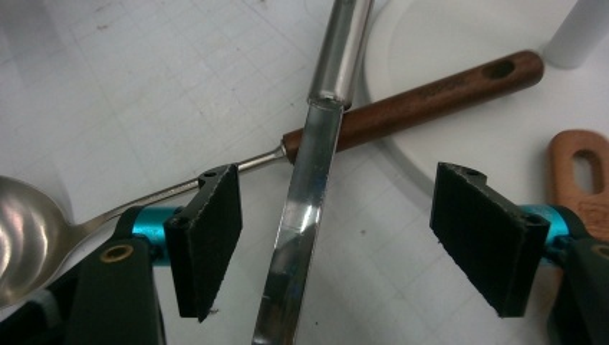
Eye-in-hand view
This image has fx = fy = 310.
length (the brown wooden grip near x=422, y=101) = 0.10 meters.
the steel ladle handle near x=260, y=161 camera depth = 0.15 meters.
Euclidean the steel ladle handle near x=260, y=161–the brown wooden grip near x=422, y=101 = 0.08 meters.
